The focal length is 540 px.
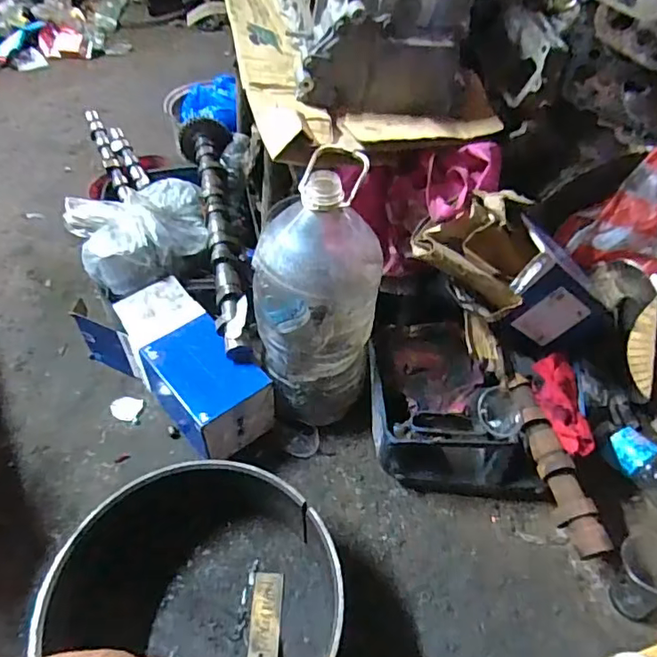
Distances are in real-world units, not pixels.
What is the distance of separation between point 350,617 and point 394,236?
52.8 centimetres

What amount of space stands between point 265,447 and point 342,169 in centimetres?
43.6

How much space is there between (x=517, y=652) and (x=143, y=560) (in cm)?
49.5

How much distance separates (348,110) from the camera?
733mm

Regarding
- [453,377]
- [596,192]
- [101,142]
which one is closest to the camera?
[453,377]

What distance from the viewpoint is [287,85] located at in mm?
737

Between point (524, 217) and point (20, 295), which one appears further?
point (20, 295)

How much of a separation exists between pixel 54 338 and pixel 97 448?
26.7 centimetres

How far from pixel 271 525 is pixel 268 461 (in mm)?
106

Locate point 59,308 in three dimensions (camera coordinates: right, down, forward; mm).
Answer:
(-526, -39, 1056)

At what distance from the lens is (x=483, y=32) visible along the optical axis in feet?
2.621

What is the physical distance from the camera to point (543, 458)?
2.303 ft

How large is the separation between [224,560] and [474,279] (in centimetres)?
51.1

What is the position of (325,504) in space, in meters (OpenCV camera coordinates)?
(-0.005, 0.259, 0.796)

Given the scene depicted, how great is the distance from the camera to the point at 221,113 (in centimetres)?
113.4

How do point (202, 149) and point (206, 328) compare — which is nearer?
point (206, 328)

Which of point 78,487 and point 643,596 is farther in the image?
point 78,487

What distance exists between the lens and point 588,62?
27.80 inches

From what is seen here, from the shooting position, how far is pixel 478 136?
75.0 centimetres

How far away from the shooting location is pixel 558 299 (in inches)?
29.66

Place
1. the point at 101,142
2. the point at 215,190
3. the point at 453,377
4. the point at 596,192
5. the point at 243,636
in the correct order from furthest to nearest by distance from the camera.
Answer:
1. the point at 101,142
2. the point at 215,190
3. the point at 596,192
4. the point at 453,377
5. the point at 243,636

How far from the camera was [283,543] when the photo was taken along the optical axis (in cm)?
75.5

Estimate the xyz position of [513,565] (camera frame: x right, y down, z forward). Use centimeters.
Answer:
(25.5, 32.7, 74.6)
